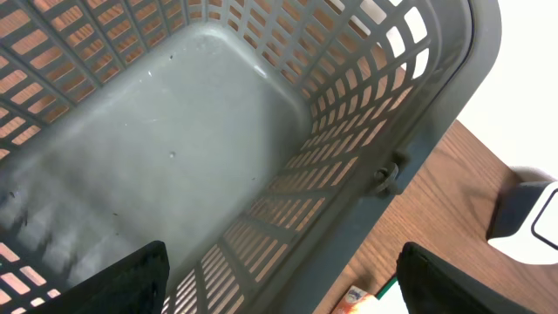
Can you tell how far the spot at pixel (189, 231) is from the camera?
34.7 cm
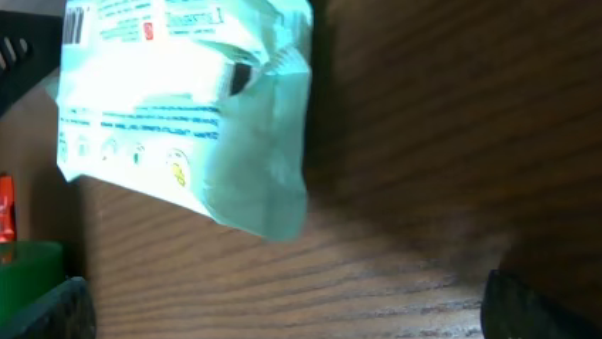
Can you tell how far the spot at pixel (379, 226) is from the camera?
11.6 cm
